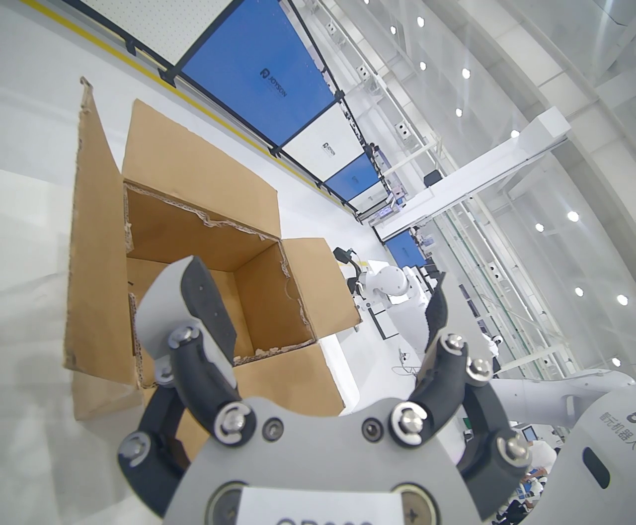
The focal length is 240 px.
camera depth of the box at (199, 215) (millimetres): 359
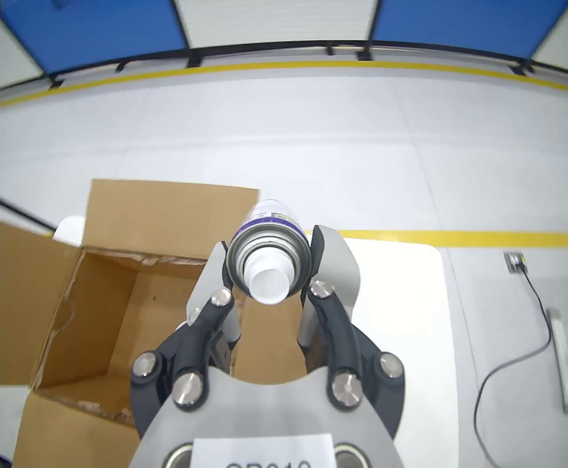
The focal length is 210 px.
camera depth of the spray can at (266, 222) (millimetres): 99
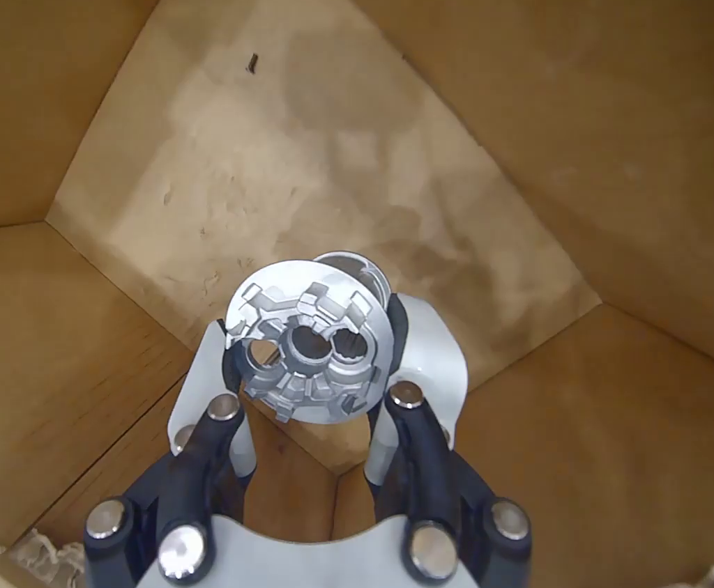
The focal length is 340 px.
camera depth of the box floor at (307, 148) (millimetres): 188
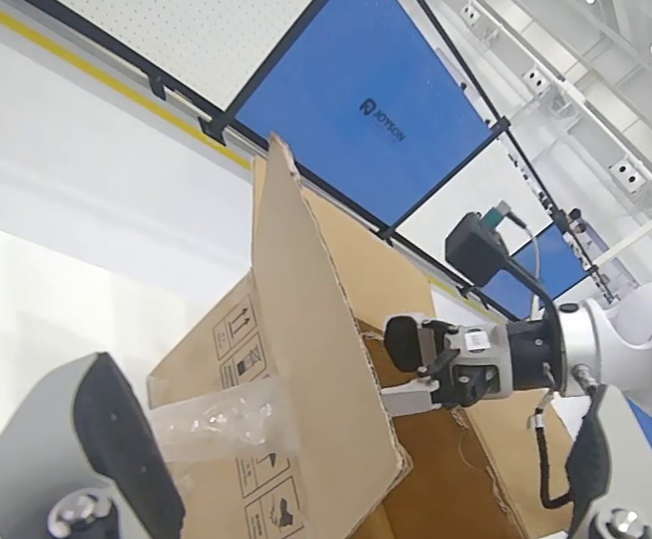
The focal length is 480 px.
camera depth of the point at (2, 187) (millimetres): 1389
